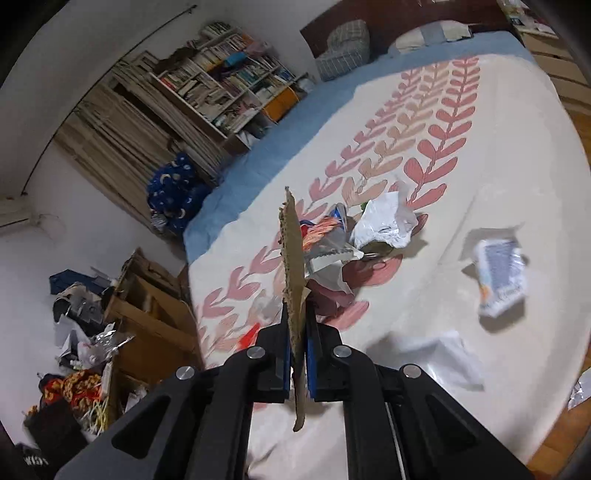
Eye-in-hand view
Q: Tell me the distance from the viewpoint to the point at [100, 239]. Report lengths in cm.
A: 181.0
Q: Seen from the camera, which is farther off, the point at [367, 161] or the point at [459, 252]?
A: point at [367, 161]
Q: does the point at [463, 315] sit further than 9 cm away from the lens
A: yes
Q: Which is the more faraway one, the point at [408, 267] or the point at [184, 291]?
A: point at [184, 291]
Q: How far does the camera sit from the point at [168, 102]? Report lengths in cm.
A: 167.3
Q: How far would I have to move to get from the point at [459, 252] to the point at [100, 239] in a straight line? Report lengths in cm.
A: 283.4
Q: How far do you reckon the point at [463, 315] is from the point at [168, 102]? Report lengths in cm.
A: 263.7
Q: So how far is the point at [408, 267] from the point at [367, 161]? Report lengths in cm.
A: 30.8
